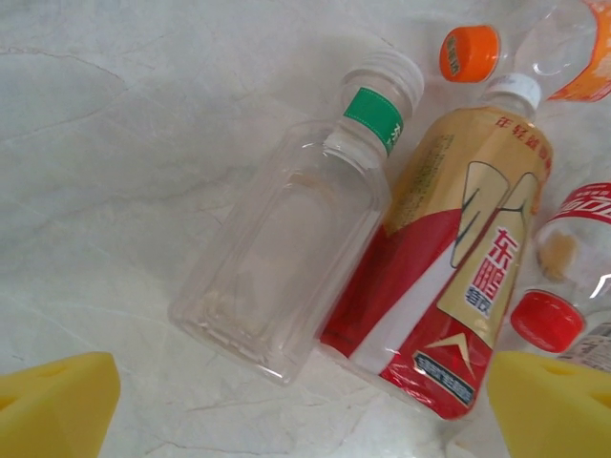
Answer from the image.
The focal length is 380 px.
In this image, the gold-and-red labelled bottle near (x=449, y=287) sits on the gripper's right.
In this image, the red-capped bottle near (x=563, y=277) sits on the gripper's right.
In this image, the orange-capped bottle near (x=563, y=57) sits on the gripper's right.
In the pointing direction, the distance still to close between the jaws and the red-capped bottle near (x=563, y=277) is 101 mm.
In the pointing direction, the distance still to close between the jaws and the gold-and-red labelled bottle near (x=449, y=287) is 56 mm.
In the pointing direction, the distance still to close between the jaws and the orange-capped bottle near (x=563, y=57) is 161 mm.
